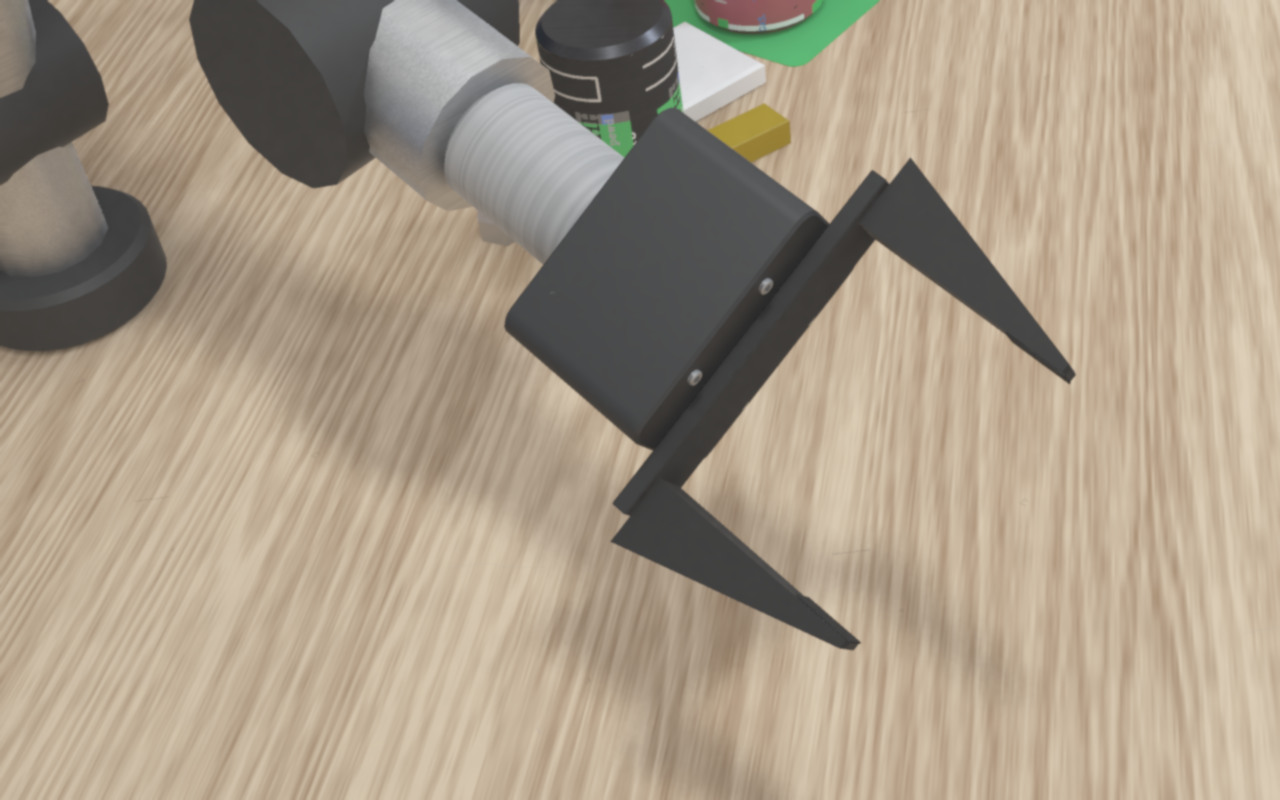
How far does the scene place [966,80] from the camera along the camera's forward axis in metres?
0.921

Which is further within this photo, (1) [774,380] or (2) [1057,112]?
(2) [1057,112]

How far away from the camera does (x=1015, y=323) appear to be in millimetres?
468

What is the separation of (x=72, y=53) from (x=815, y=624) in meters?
0.500

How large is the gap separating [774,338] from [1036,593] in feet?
0.722

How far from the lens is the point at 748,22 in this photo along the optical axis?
97.0 centimetres

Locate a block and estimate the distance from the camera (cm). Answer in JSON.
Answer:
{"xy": [755, 132], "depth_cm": 88.2}

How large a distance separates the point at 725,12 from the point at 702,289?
0.529m

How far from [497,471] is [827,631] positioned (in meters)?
0.296

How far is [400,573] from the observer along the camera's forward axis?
70.5cm

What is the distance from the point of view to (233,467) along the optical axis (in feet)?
2.510

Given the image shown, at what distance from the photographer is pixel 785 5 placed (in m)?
0.964

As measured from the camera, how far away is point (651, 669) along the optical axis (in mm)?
652

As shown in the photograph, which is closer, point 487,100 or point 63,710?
point 487,100

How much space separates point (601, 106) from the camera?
77.9 cm

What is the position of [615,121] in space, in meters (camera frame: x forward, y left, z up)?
(0.785, 0.012, 0.133)

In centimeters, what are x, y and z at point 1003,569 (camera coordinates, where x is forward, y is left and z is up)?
(66.7, -14.8, -6.9)

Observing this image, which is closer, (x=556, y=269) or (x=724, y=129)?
(x=556, y=269)
